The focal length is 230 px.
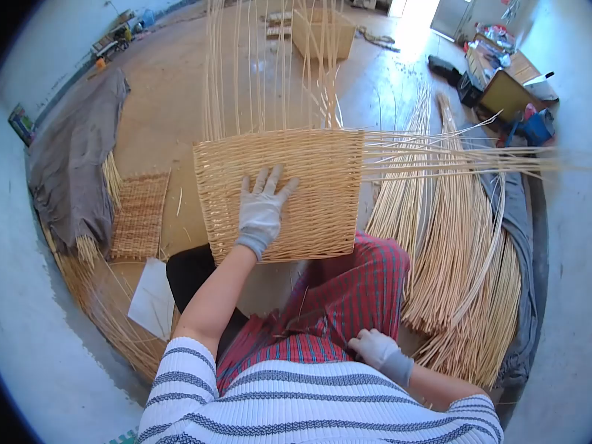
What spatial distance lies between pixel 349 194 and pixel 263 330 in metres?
0.423

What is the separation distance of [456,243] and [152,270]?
4.638 ft

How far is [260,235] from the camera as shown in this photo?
448 millimetres

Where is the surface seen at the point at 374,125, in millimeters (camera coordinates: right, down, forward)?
(471, -597, 1251)

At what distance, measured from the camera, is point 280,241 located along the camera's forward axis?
1.969 feet

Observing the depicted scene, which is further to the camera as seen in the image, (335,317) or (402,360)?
(335,317)

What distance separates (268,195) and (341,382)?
0.381 m

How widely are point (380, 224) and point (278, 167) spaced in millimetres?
685

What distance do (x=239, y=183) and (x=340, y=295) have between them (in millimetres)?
385

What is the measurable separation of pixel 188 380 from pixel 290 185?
42.7 cm

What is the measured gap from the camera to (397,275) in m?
0.512

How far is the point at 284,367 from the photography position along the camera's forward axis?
0.916 ft

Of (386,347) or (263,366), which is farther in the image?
(386,347)

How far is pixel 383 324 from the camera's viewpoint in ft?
1.603

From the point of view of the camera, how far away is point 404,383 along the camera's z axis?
32.1cm

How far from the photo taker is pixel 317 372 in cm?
27.5

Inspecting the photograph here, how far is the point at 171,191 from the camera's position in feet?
3.538

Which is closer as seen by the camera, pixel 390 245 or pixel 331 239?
pixel 390 245

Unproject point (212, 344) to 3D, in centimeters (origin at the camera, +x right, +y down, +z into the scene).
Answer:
(-14.9, 21.0, 33.6)

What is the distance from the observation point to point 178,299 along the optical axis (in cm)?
51.4

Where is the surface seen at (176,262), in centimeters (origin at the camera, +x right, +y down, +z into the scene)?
(-32.3, 10.6, 54.5)

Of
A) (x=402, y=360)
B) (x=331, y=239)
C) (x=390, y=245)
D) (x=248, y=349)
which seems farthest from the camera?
(x=331, y=239)

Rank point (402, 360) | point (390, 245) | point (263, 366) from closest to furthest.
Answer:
point (263, 366), point (402, 360), point (390, 245)
